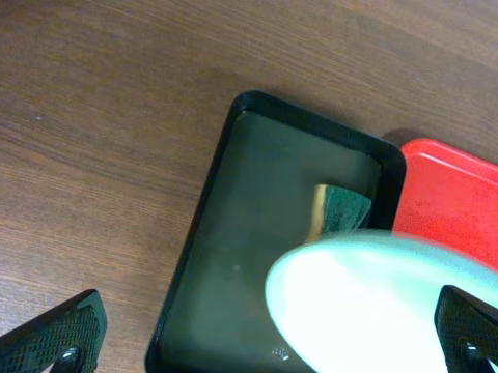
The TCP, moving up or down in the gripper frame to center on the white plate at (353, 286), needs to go 0.059 m down.
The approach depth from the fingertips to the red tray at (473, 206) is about 0.283 m.
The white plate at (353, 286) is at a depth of 0.186 m.
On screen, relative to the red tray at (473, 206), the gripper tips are lower.
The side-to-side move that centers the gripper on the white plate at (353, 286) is 0.045 m right.
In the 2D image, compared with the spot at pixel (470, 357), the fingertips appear higher.
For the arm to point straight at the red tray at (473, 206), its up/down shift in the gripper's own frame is 0.127 m down.
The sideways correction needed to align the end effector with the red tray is 0.242 m right.
